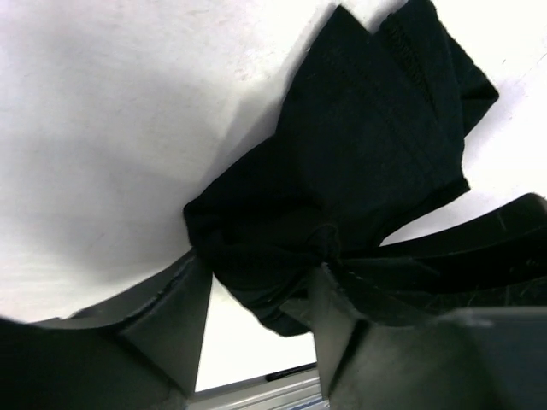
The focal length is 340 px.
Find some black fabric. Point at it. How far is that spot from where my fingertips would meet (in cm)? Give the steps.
Where the fingertips would meet: at (260, 247), depth: about 14.9 cm
Black fabric: at (361, 157), depth: about 14.7 cm
Ahead = object depth - fingertip depth = 14.7 - 14.9 = -0.2 cm
Right of the fingertips: about 4.5 cm
Down from the fingertips: about -4.0 cm
Straight-line distance = sqrt(ahead^2 + right^2 + down^2) = sqrt((-0.2)^2 + 4.5^2 + (-4.0)^2) = 6.0 cm
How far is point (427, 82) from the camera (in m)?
0.136
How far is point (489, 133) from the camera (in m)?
0.203
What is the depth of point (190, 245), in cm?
14.5
